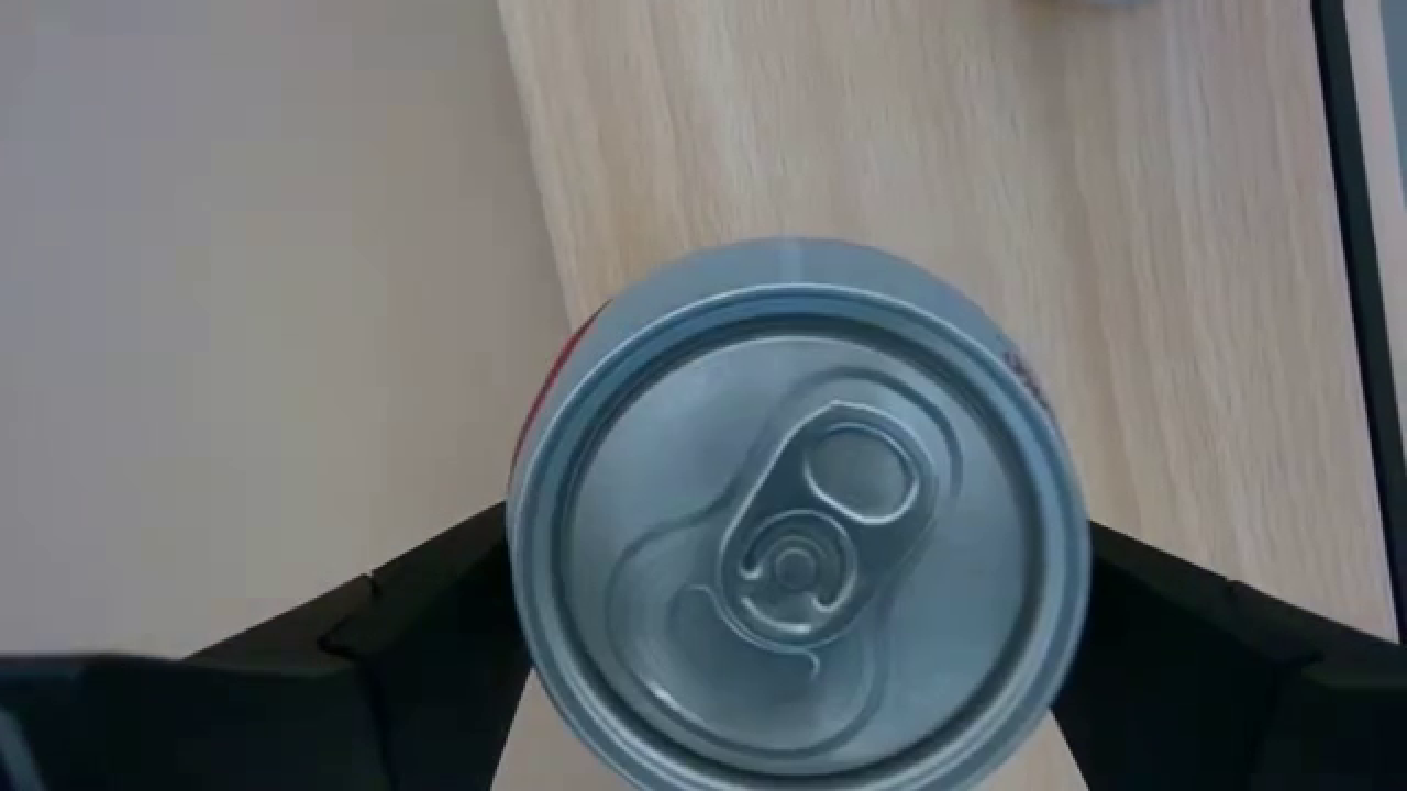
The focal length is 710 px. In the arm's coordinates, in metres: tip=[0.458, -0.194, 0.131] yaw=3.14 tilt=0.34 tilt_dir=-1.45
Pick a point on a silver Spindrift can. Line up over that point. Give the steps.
Silver Spindrift can: at (799, 535)
Spot straight below the gripper: (780, 519)
Error right in the picture ≈ 0.000 m
Error up in the picture ≈ 0.007 m, ignoring height (the point only appears below the landing spot because of the viewpoint)
Picture right, in the arm's axes = (cos(yaw), sin(yaw)) = (cos(3.14), sin(3.14)) = (-1.000, 0.002)
Picture up, in the arm's axes = (-sin(yaw), cos(yaw)) = (-0.002, -1.000)
Move = error right · picture right + error up · picture up = 0.000 · (-1.000, 0.002) + 0.007 · (-0.002, -1.000) = (0.000, -0.007) m
New position = tip + move = (0.458, -0.194) + (0.000, -0.007) = (0.458, -0.201) m
Distance to move = √(0.000² + (-0.007)²) = 0.007 m
Already lined up (within 0.02 m)? 0.007 < 0.02, so yes
